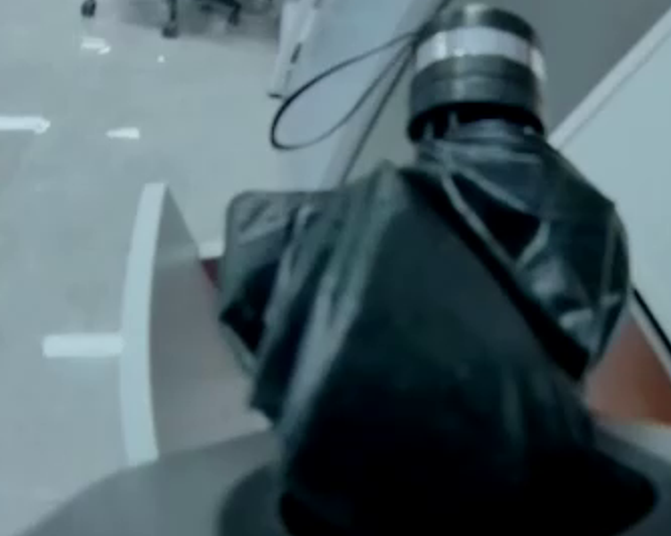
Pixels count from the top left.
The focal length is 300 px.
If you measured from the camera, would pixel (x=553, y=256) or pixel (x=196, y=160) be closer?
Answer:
pixel (x=553, y=256)
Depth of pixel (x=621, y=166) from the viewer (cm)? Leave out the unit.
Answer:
14.1
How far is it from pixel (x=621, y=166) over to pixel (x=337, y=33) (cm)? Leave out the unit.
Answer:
62.5
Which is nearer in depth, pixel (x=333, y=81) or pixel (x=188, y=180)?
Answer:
pixel (x=333, y=81)
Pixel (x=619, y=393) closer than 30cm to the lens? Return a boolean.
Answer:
True
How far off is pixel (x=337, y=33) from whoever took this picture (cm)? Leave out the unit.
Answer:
55.9
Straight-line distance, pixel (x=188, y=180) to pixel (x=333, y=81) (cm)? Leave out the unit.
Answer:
39.3
